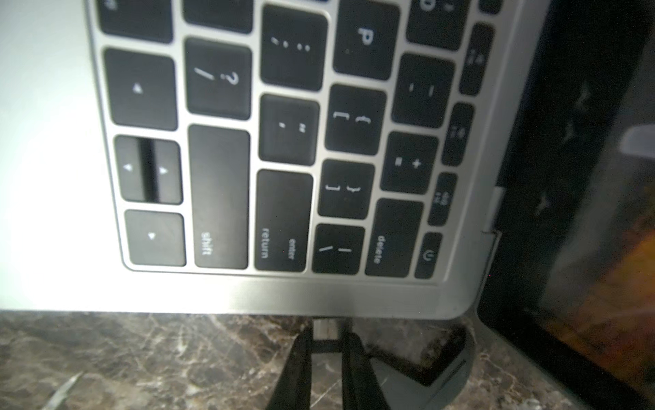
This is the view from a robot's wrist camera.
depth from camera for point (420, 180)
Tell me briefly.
The camera sees point (420, 180) at a depth of 0.073 m.

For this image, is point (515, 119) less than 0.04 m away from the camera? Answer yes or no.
no

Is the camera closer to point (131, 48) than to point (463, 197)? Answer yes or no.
yes

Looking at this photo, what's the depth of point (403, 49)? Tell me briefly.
From the lens, point (403, 49) is about 0.062 m away.

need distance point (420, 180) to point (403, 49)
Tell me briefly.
Measured in 3D, the distance from point (420, 180) to point (403, 49) is 0.035 m.

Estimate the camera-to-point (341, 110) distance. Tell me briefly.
Looking through the camera, point (341, 110) is about 0.065 m away.

